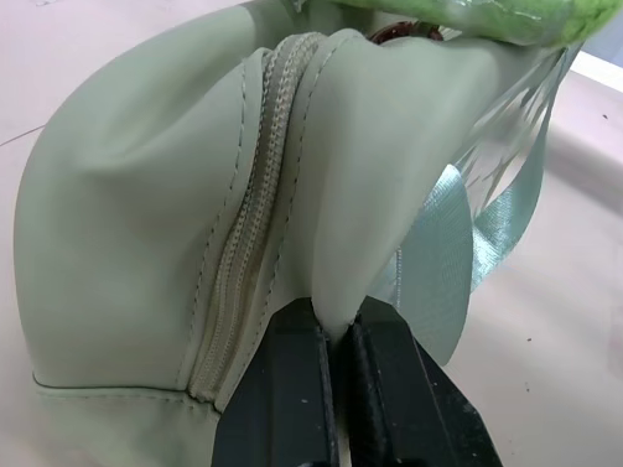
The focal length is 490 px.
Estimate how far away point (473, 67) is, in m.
0.10
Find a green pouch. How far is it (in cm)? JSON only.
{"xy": [249, 164], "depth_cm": 9.2}
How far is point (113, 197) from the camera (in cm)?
9.5
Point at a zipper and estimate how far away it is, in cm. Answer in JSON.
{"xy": [287, 61], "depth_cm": 9.1}
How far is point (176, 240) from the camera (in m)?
0.10
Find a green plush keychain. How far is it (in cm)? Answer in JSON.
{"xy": [515, 15], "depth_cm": 9.9}
